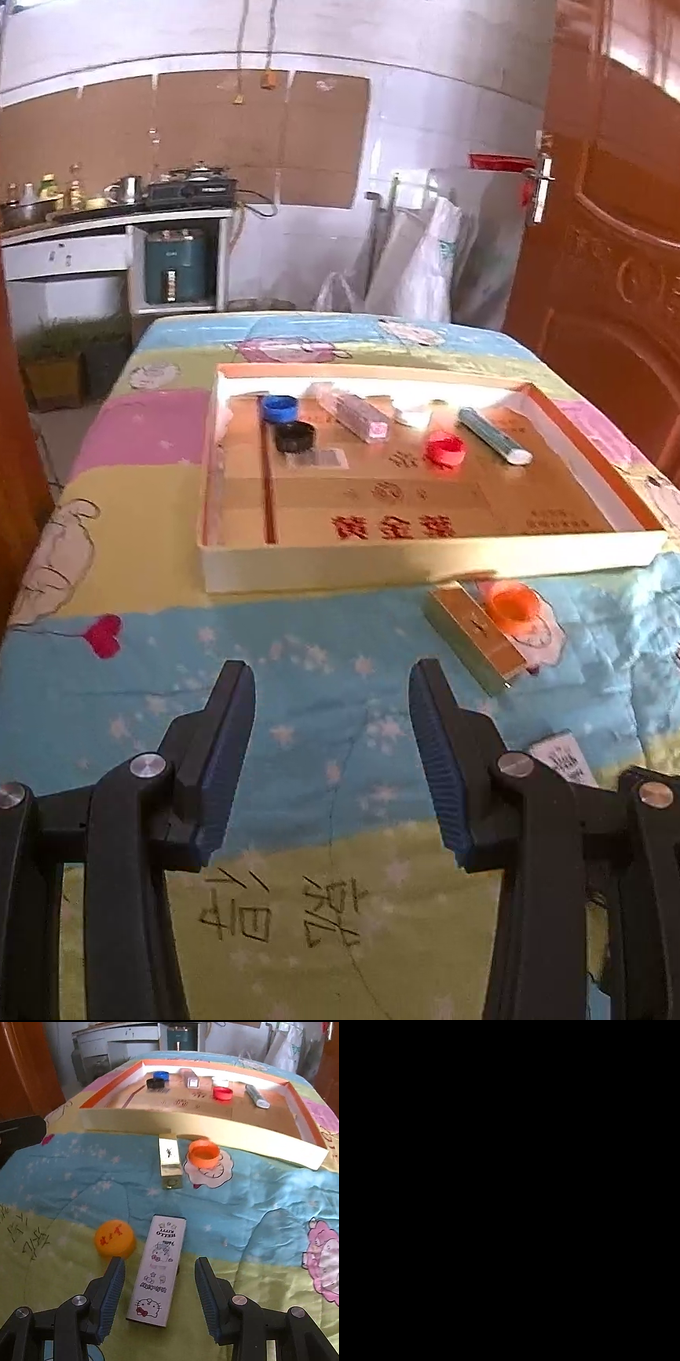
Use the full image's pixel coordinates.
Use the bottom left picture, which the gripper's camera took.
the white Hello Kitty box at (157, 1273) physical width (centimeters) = 2.4
